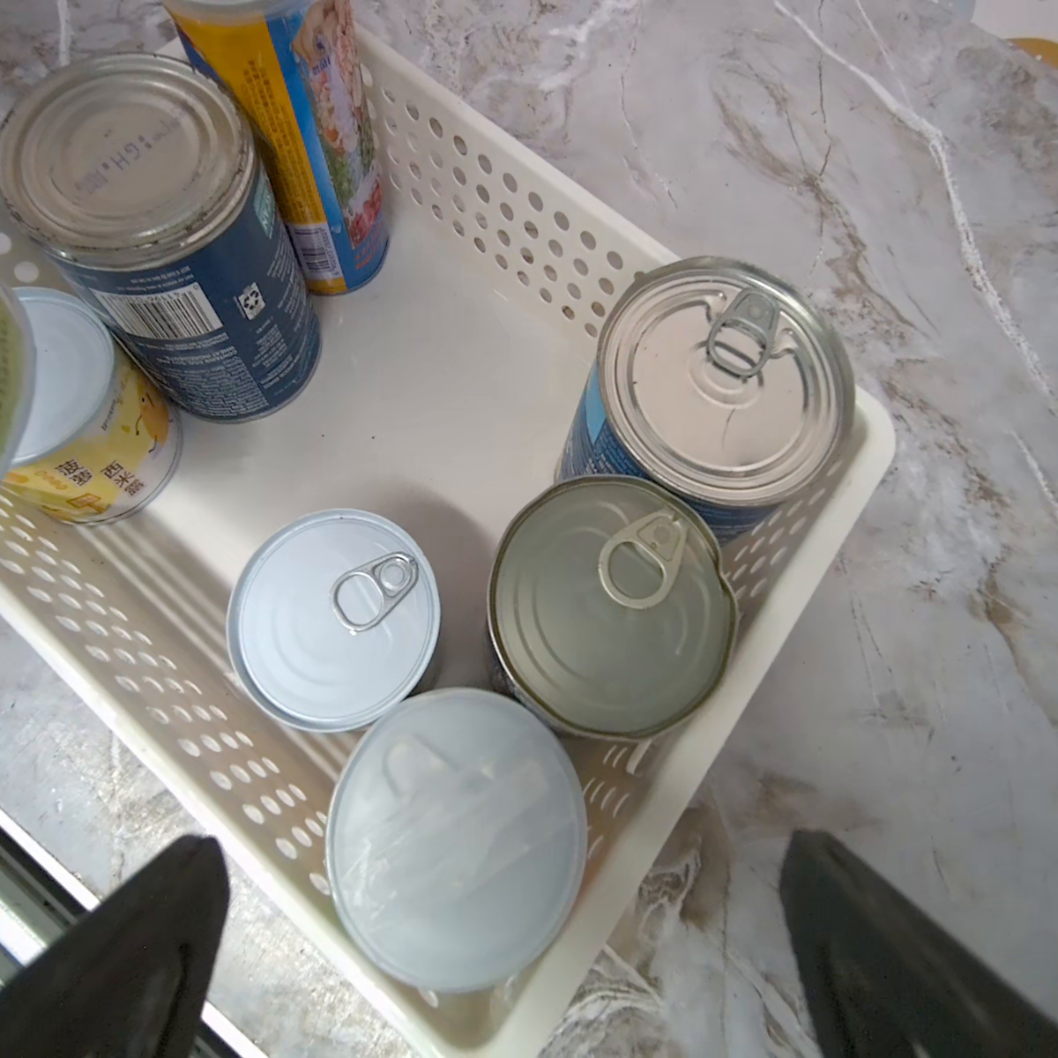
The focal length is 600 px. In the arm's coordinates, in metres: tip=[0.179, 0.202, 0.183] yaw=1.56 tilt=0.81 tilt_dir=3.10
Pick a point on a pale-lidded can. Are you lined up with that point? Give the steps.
Pale-lidded can: pixel (455, 837)
Where the gripper would land, going straight down: (502, 818)
Error right in the picture ~ -0.014 m
Error up in the picture ~ -0.005 m
Picture right, in the arm's axes = (cos(yaw), sin(yaw)) = (cos(1.56), sin(1.56)) = (0.011, 1.000)
Picture up, in the arm's axes = (-sin(yaw), cos(yaw)) = (-1.000, 0.011)
Move = error right * picture right + error up * picture up = -0.014 * (0.011, 1.000) + (-0.005) * (-1.000, 0.011) = (0.005, -0.014) m
New position = tip + move = (0.179, 0.202) + (0.005, -0.014) = (0.184, 0.188) m
Length of the move = sqrt(0.005**2 + (-0.014)**2) = 0.015 m
Lined up (within 0.02 m)? 0.015 < 0.02, so yes
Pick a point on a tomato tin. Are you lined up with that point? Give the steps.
Tomato tin: pixel (612, 603)
Where the gripper would land, going straight down: (502, 818)
Error right in the picture ~ 0.031 m
Error up in the picture ~ 0.054 m
Picture right, in the arm's axes = (cos(yaw), sin(yaw)) = (cos(1.56), sin(1.56)) = (0.011, 1.000)
Picture up, in the arm's axes = (-sin(yaw), cos(yaw)) = (-1.000, 0.011)
Move = error right * picture right + error up * picture up = 0.031 * (0.011, 1.000) + 0.054 * (-1.000, 0.011) = (-0.054, 0.032) m
New position = tip + move = (0.179, 0.202) + (-0.054, 0.032) = (0.125, 0.234) m
Length of the move = sqrt((-0.054)**2 + 0.032**2) = 0.063 m
Lined up (within 0.02 m)? 0.063 >= 0.02, so no
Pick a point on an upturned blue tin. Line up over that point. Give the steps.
Upturned blue tin: pixel (122, 154)
Where the gripper would land, going straight down: (502, 818)
Error right in the picture ~ -0.134 m
Error up in the picture ~ 0.196 m
Picture right, in the arm's axes = (cos(yaw), sin(yaw)) = (cos(1.56), sin(1.56)) = (0.011, 1.000)
Picture up, in the arm's axes = (-sin(yaw), cos(yaw)) = (-1.000, 0.011)
Move = error right * picture right + error up * picture up = -0.134 * (0.011, 1.000) + 0.196 * (-1.000, 0.011) = (-0.197, -0.132) m
New position = tip + move = (0.179, 0.202) + (-0.197, -0.132) = (-0.018, 0.070) m
Length of the move = sqrt((-0.197)**2 + (-0.132)**2) = 0.237 m
Lined up to begin with (within 0.02 m)? 0.237 >= 0.02, so no
